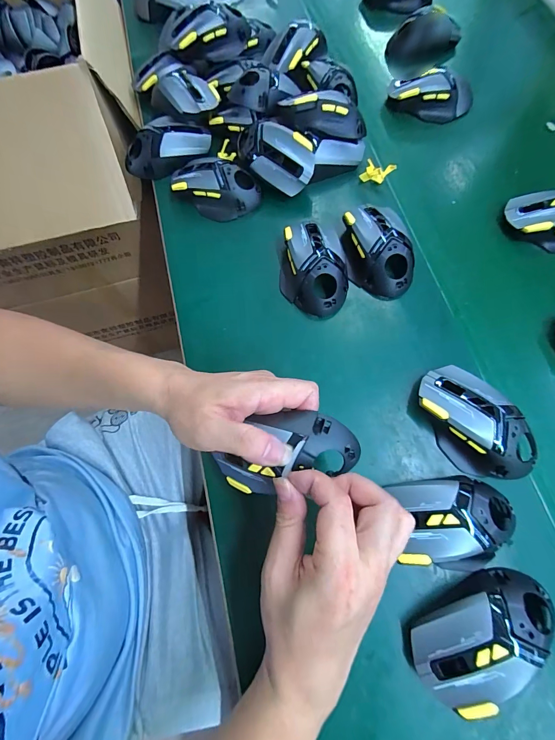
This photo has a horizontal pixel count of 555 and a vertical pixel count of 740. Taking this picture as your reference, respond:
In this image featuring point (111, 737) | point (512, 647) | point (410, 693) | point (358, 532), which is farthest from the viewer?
point (111, 737)

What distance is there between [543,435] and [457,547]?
0.532 feet

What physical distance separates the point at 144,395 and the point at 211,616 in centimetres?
27.6

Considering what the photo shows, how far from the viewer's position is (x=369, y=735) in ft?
0.85

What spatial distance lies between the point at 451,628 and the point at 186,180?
521 millimetres

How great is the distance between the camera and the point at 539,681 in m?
0.26

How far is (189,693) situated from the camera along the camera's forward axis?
0.34 m

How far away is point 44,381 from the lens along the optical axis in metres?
0.30

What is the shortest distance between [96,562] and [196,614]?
13.5 cm

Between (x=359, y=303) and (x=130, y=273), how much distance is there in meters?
0.60

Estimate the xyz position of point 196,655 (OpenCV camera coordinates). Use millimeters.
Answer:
(-87, 305, 356)

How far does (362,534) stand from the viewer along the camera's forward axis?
0.705ft

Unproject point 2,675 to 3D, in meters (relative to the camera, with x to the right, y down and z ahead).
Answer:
(-0.160, 0.178, 0.194)

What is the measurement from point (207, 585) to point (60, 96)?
613mm

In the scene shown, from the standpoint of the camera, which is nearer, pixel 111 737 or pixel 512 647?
pixel 512 647

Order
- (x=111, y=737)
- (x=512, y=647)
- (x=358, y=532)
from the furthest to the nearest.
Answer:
(x=111, y=737), (x=512, y=647), (x=358, y=532)

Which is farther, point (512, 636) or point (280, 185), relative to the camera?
point (280, 185)

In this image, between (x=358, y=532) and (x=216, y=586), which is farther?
(x=216, y=586)

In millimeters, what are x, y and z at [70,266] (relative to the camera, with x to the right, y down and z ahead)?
(-436, -217, 702)

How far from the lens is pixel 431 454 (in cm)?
32.2

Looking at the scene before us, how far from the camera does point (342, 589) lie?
19.3 cm

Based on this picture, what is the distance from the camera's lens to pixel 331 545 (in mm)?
202

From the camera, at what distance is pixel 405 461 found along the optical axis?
0.32 m
